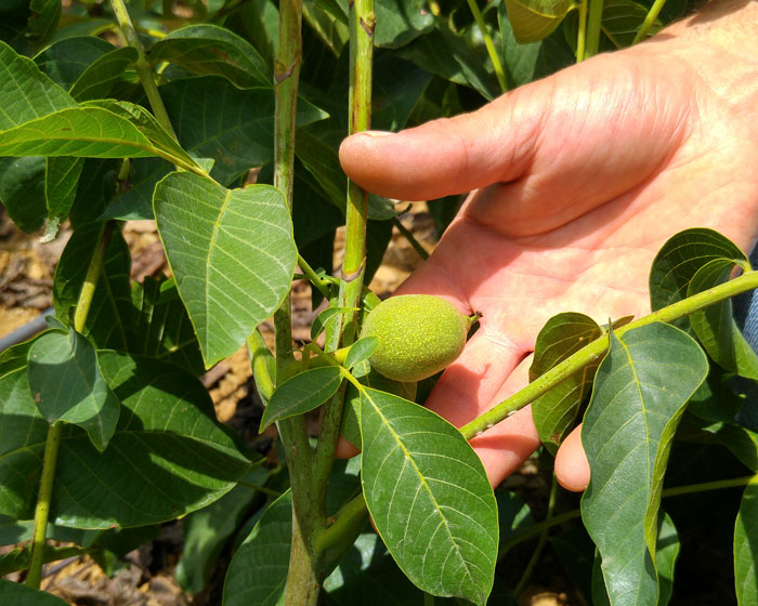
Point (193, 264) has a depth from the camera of 12.8 inches.
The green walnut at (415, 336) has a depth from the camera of 15.5 inches.
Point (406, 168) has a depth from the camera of 17.3 inches.
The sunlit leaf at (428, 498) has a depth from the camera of 14.1 inches.
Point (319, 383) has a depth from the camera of 14.3 inches.
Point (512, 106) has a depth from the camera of 18.9 inches.
